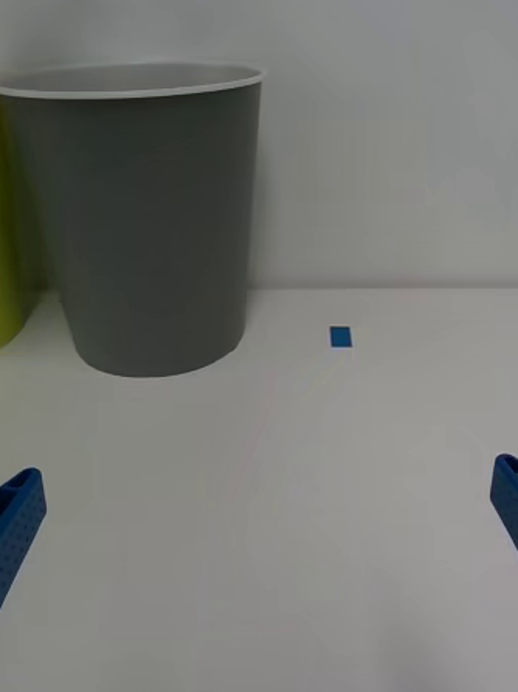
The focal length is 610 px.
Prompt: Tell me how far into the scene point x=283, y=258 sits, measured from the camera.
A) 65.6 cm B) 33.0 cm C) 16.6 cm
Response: A) 65.6 cm

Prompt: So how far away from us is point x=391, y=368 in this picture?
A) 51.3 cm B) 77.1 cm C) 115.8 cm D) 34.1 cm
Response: A) 51.3 cm

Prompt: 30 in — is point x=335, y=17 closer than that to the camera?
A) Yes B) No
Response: A) Yes

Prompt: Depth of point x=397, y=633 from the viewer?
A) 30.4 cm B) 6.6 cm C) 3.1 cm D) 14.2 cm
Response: A) 30.4 cm

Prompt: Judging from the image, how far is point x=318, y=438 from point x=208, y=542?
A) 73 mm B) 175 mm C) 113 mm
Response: C) 113 mm

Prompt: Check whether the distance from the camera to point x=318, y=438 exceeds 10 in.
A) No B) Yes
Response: B) Yes

